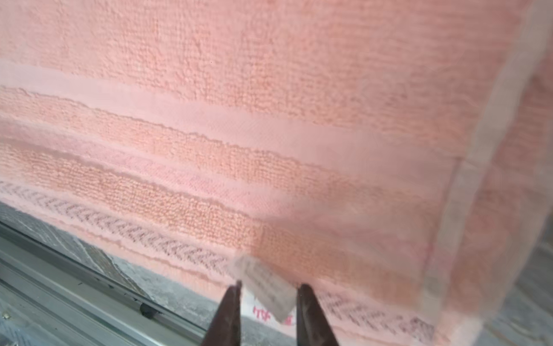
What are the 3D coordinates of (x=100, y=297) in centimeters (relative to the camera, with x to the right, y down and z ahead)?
(-13.7, 8.9, 23.0)

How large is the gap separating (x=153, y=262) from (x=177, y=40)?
90 mm

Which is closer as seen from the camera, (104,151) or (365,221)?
(365,221)

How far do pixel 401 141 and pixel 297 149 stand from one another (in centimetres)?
3.2

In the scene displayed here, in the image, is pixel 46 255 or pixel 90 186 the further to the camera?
pixel 46 255

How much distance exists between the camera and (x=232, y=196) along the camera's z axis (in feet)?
0.370

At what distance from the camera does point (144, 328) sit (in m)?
0.214

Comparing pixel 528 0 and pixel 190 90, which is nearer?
pixel 528 0

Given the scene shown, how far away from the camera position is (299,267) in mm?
115

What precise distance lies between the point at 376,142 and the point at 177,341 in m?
0.194

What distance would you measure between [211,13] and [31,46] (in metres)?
0.089

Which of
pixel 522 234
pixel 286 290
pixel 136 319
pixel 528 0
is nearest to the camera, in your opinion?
pixel 528 0

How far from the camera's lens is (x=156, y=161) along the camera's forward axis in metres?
0.115

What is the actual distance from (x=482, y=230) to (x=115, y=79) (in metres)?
0.134

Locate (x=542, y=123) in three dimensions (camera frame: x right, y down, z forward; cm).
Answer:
(6.9, -1.2, 7.5)

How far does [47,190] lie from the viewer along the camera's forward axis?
12.9 cm

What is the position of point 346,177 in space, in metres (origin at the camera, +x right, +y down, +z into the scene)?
(0.022, 0.001, 0.094)

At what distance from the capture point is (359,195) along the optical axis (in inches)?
3.78

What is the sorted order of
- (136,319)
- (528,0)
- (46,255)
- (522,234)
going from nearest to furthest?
(528,0)
(522,234)
(136,319)
(46,255)

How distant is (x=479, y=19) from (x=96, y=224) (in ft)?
0.501

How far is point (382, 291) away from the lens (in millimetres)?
108

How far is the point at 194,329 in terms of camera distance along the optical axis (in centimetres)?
20.8

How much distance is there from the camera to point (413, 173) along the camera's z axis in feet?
0.287
